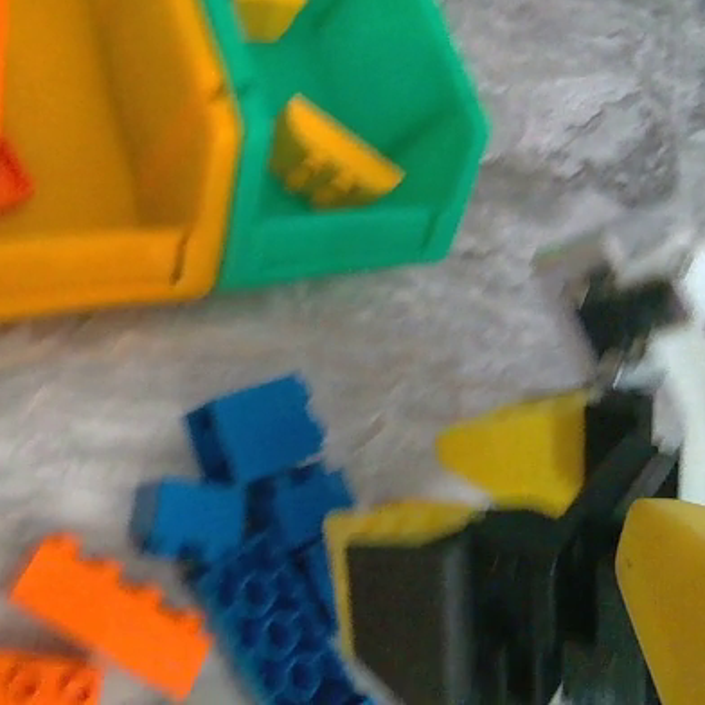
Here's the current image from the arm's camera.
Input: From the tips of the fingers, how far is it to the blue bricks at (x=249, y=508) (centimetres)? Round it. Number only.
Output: 17
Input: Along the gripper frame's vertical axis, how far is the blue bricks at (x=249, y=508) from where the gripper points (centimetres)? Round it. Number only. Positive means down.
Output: 12
